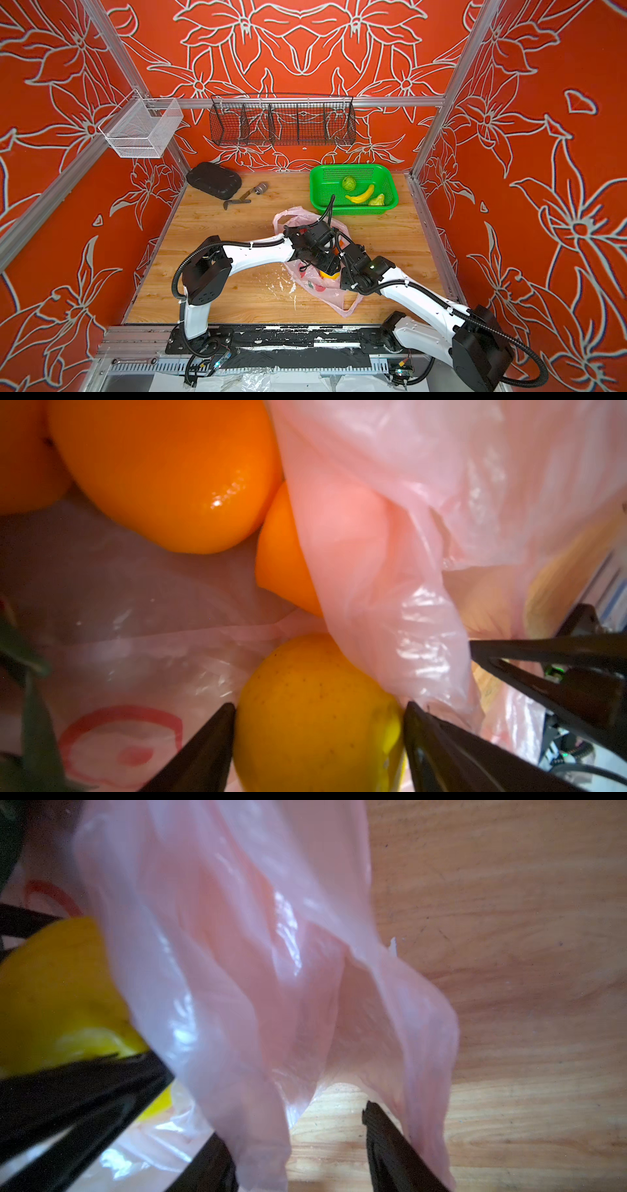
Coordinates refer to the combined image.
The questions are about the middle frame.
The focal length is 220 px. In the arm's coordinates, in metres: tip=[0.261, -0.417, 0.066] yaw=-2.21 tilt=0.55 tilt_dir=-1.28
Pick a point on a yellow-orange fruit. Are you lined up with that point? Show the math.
Yellow-orange fruit: at (315, 725)
Where the gripper would land: (316, 716)
Offset right in the image ≈ -0.007 m
Offset up in the image ≈ 0.008 m, after correcting for the viewing angle (in raw pixels, the point is below the landing spot)
Image right, in the arm's axes = (cos(yaw), sin(yaw)) = (cos(-2.21), sin(-2.21)) = (-0.597, -0.803)
Image up, in the arm's axes = (-sin(yaw), cos(yaw)) = (0.803, -0.597)
Move = offset right × image right + offset up × image up = -0.007 × (-0.597, -0.803) + 0.008 × (0.803, -0.597) = (0.011, 0.001) m
Goal = tip + move = (0.261, -0.417) + (0.011, 0.001) = (0.272, -0.416) m
Length of the move = √(0.011² + 0.001²) = 0.011 m
Lined up (within 0.02 m)? 0.011 < 0.02, so yes
